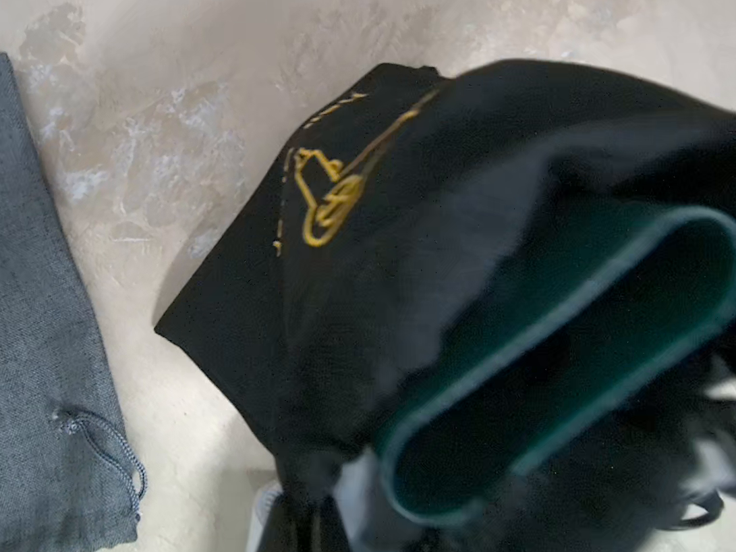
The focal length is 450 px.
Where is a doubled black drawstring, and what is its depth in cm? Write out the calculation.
Position in the image: (73, 420)
Edge pixels: (69, 407), (144, 495)
Apparent size = sqrt((144 - 69)^2 + (495 - 407)^2) = 116 px
Real size: about 6.2 cm
Depth = focal length * real size / apparent size = 450 * 6.2 / 116 = 24.1 cm
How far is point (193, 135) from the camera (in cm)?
25.4
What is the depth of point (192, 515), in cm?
26.1
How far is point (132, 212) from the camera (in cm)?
25.2
